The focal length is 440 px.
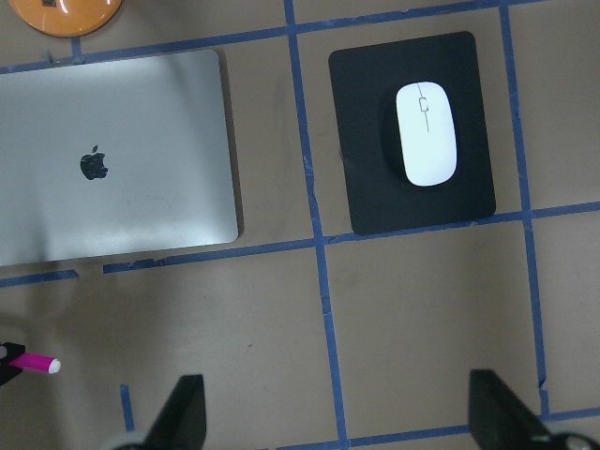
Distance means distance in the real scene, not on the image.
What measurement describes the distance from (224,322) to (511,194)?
0.36 metres

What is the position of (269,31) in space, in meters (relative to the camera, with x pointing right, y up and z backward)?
(-0.036, 0.217, -0.489)

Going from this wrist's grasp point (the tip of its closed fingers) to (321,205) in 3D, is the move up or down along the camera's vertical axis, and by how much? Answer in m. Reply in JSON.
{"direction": "up", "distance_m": 0.080}

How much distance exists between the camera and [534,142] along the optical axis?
1.619ft

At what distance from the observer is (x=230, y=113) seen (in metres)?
0.49

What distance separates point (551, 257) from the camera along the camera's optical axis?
1.640ft

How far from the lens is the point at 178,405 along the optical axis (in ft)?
0.41

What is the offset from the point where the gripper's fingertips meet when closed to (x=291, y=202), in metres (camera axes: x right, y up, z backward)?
(-0.024, 0.084, -0.338)

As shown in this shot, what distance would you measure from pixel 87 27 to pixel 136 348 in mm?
367

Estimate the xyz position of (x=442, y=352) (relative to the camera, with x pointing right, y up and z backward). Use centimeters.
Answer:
(16.4, -14.9, -50.6)

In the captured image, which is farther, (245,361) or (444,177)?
(245,361)

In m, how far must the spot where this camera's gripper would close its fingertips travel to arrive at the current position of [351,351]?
0.36

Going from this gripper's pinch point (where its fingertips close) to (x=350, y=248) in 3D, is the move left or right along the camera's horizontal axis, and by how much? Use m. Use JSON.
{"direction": "right", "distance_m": 0.044}

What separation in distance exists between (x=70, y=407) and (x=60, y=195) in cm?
25.0

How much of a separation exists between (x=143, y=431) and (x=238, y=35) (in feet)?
1.55

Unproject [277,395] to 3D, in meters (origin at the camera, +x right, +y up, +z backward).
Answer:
(-0.029, -0.199, -0.510)

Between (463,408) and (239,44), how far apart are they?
1.614 ft

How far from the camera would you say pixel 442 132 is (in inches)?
18.44

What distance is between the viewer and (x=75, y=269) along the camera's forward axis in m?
0.50

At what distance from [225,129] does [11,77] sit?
0.817ft

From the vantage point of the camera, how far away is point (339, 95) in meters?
0.49

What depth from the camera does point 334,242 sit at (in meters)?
0.50

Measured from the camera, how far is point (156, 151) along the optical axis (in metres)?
0.49
